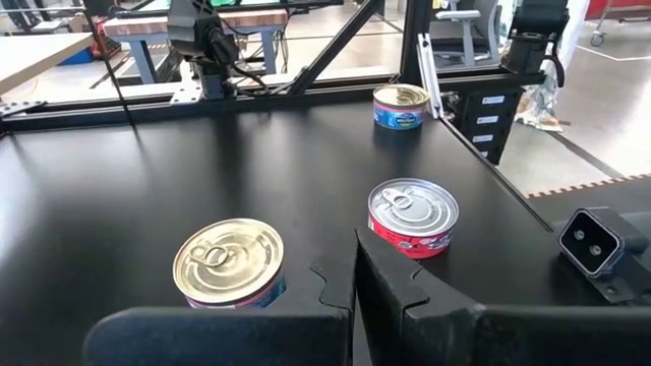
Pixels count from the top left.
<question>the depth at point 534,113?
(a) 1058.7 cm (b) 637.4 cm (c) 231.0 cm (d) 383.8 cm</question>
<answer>(c) 231.0 cm</answer>
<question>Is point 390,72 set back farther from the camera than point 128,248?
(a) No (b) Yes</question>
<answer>(b) Yes</answer>
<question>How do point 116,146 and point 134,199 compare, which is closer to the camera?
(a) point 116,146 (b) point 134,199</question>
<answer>(b) point 134,199</answer>
